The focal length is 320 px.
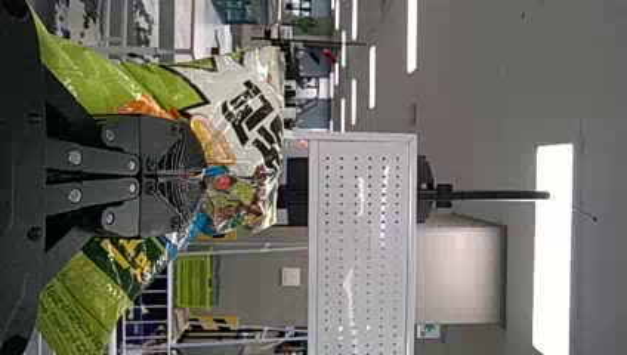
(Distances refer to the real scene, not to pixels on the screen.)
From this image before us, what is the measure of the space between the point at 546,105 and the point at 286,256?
1907mm

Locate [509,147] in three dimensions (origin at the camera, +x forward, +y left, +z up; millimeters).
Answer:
(2254, -1387, 206)

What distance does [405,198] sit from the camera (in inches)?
23.09

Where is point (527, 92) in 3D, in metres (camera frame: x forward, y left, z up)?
(2.080, -1.399, 0.549)

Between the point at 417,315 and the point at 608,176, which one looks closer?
the point at 608,176

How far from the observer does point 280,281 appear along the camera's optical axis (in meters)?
2.230

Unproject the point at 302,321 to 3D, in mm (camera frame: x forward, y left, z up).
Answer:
(2225, 78, -1015)

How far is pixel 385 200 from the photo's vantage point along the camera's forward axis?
581mm

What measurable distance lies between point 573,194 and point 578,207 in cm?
7.4

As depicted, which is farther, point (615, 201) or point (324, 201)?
point (615, 201)

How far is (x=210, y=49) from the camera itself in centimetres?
158.1

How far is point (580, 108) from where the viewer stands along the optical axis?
1678 mm

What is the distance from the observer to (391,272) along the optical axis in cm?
58.3

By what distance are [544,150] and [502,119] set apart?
0.529m

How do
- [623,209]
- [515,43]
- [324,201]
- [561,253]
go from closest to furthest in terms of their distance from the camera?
[324,201]
[623,209]
[561,253]
[515,43]

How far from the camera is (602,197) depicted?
154.0cm

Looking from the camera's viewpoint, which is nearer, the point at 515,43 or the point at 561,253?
the point at 561,253

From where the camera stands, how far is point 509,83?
2255mm

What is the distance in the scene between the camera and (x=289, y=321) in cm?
222.4

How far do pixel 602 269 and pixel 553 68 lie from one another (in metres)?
1.137

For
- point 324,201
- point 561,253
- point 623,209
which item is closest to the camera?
point 324,201

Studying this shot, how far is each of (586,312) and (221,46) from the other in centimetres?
232.4

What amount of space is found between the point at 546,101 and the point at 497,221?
921mm
